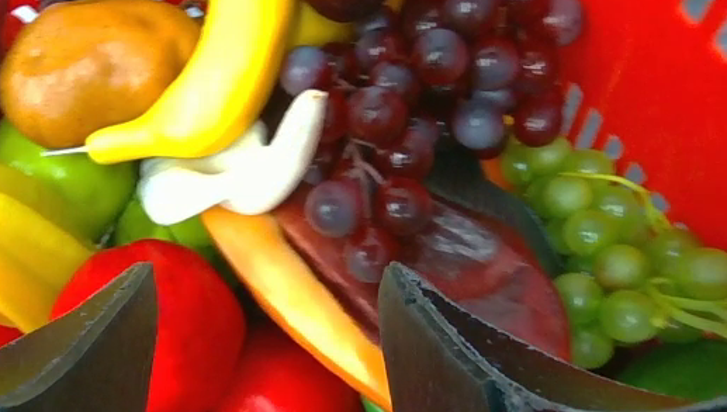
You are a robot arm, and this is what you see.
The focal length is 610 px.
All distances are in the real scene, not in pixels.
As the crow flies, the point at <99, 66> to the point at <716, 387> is 0.241 m.
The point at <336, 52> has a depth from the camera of 0.248 m.
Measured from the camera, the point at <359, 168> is 0.224 m away.
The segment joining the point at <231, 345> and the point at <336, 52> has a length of 0.123 m.
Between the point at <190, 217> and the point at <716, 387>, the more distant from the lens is the point at <190, 217>.
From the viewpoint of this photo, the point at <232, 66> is 0.221 m away.
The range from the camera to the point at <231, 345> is 0.226 m.
